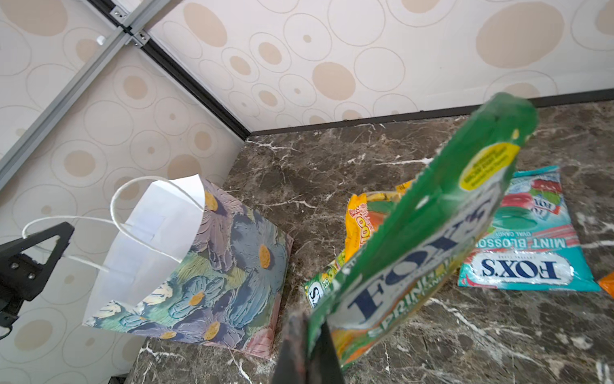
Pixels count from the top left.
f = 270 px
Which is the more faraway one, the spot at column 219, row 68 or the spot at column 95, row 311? The spot at column 219, row 68
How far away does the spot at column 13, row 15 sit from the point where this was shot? Roughly 538mm
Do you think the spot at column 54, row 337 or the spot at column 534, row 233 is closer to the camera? The spot at column 534, row 233
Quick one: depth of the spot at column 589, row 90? Roughly 409mm
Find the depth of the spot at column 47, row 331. Roughly 624mm
